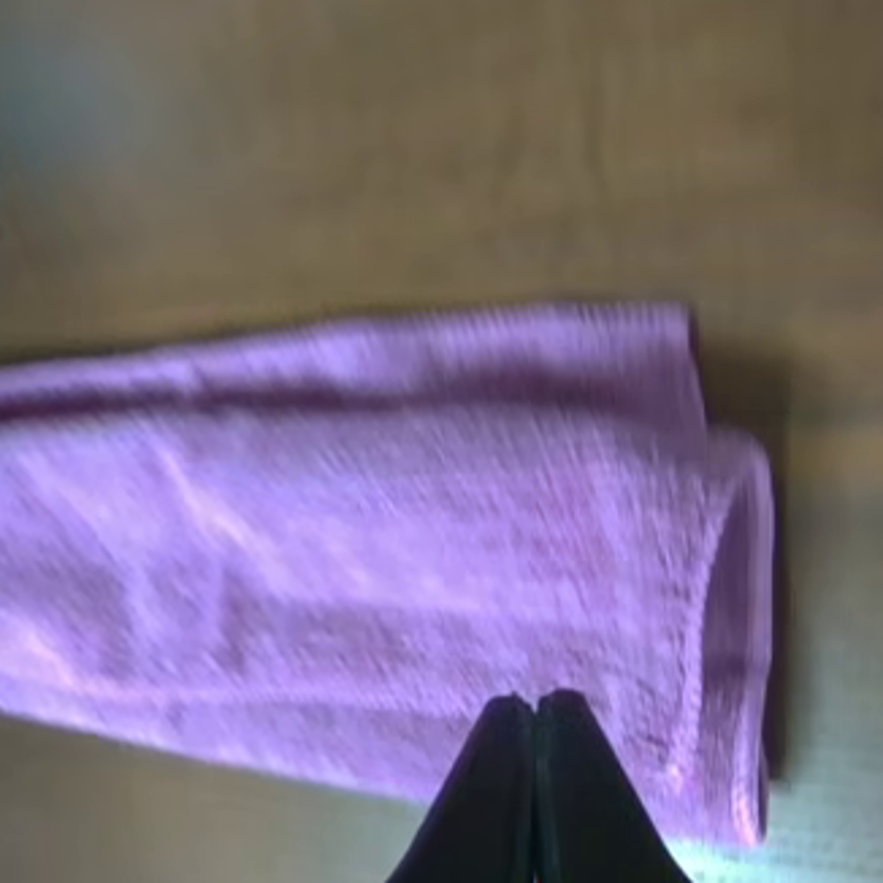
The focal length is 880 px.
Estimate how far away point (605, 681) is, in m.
0.200
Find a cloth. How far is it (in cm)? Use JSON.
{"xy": [226, 551], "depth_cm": 24.4}
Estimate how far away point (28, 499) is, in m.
0.266
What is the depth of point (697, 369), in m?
0.202
